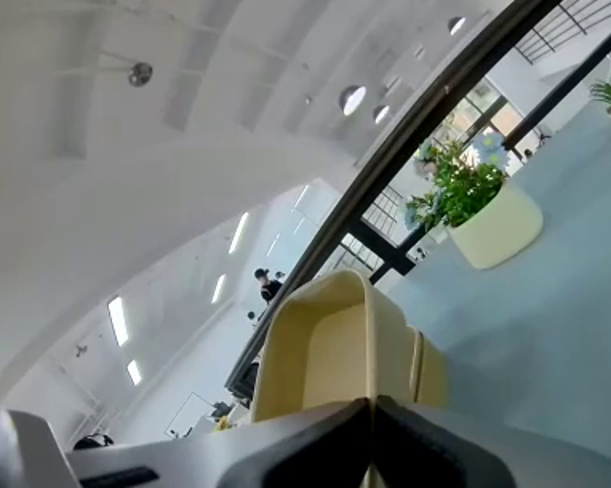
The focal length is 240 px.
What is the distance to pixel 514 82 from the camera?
4.488 metres

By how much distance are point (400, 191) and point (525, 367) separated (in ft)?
24.507

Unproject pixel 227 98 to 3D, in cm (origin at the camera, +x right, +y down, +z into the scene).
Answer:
(-126.1, -221.6, 362.0)

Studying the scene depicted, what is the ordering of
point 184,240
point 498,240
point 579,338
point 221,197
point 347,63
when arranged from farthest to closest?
point 347,63
point 221,197
point 184,240
point 498,240
point 579,338

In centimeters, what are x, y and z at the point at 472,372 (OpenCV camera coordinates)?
(16.2, 12.7, 18.0)

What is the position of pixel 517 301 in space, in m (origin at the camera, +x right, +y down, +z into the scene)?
(0.218, 0.055, 0.184)

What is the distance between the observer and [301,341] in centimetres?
18.7

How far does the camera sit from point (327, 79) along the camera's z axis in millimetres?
4723

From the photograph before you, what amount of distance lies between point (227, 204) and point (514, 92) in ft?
24.786

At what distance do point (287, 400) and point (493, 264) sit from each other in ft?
0.983

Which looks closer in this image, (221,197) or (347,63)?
(221,197)

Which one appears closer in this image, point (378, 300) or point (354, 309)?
point (378, 300)

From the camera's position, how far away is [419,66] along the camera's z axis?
4.823m

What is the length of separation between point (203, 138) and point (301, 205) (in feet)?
8.443

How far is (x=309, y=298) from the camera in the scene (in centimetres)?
18.3

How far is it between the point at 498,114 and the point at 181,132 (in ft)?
25.049

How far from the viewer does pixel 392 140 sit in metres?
0.572

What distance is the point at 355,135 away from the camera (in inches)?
251.06

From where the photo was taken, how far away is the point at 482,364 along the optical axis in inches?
6.92

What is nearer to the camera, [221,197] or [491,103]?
[221,197]

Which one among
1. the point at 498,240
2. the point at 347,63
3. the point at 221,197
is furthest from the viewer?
the point at 347,63

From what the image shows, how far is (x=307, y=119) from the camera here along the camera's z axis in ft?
17.767

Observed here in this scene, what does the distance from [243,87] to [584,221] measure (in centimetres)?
446.5
